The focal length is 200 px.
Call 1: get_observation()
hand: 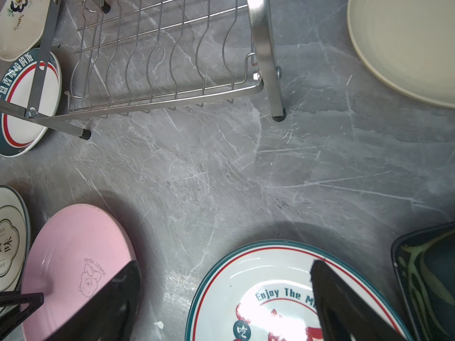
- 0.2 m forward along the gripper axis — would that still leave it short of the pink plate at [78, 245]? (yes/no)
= no
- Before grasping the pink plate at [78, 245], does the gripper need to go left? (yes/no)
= yes
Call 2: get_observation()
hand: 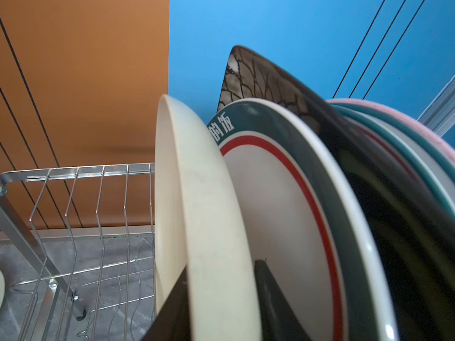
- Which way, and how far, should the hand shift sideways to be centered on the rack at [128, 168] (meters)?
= 0.106 to the left
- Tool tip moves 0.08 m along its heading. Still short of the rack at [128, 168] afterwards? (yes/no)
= yes
